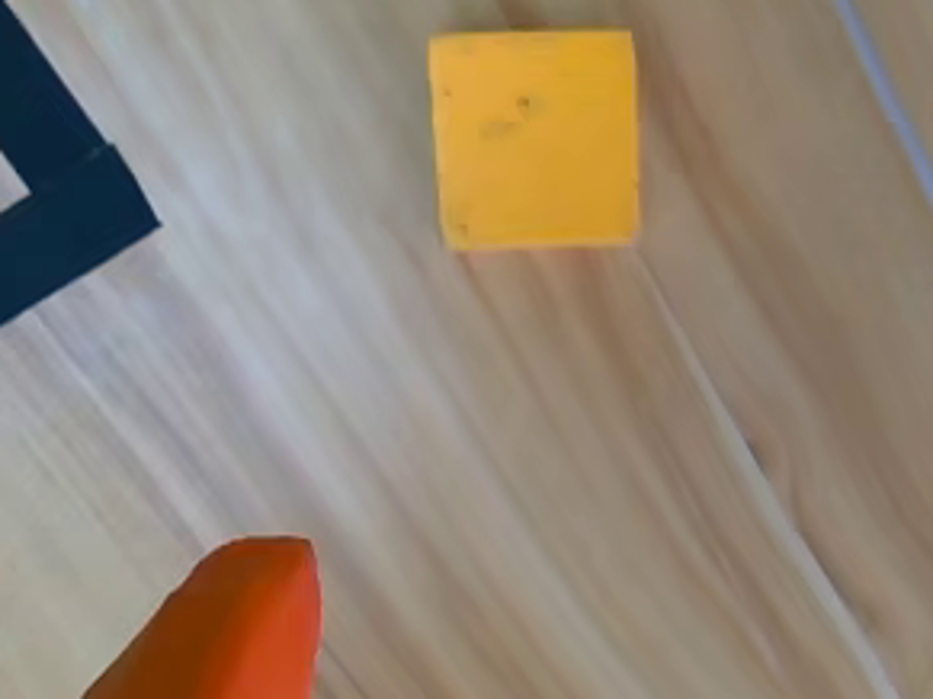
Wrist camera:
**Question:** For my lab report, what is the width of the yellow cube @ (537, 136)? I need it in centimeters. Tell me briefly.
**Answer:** The yellow cube @ (537, 136) is approximately 3.9 cm in width.

